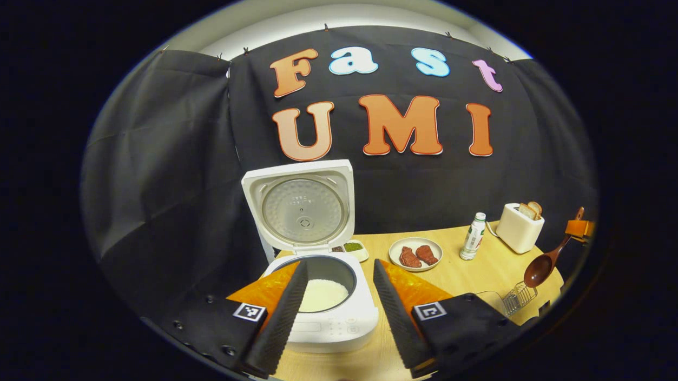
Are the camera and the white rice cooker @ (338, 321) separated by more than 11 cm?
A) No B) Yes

B

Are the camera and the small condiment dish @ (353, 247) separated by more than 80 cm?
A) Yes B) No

B

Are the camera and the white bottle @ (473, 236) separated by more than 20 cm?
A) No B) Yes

B

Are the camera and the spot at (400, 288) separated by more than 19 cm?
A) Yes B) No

B

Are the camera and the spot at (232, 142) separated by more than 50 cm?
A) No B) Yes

B

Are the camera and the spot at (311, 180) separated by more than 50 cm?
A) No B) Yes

A

